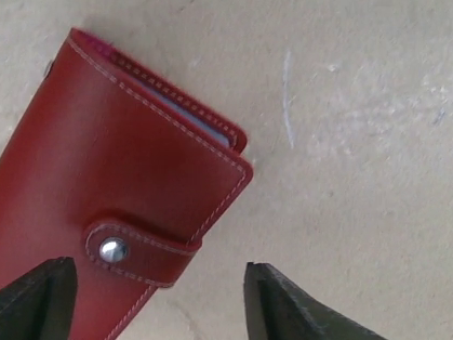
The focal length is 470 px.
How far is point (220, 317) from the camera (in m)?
0.21
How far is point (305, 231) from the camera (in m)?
0.19
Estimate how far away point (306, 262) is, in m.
0.20
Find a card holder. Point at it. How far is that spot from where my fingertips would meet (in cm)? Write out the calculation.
Where the fingertips would meet: pixel (159, 270), depth ~ 14.8 cm
Card holder: pixel (120, 173), depth ~ 15.7 cm
Forward = object depth - fingertip depth = 15.7 - 14.8 = 0.9 cm
Right of the fingertips ~ -1.3 cm
Down from the fingertips ~ -3.1 cm
Total distance = sqrt(forward**2 + right**2 + down**2) = sqrt(0.9**2 + (-1.3)**2 + (-3.1)**2) = 3.5 cm
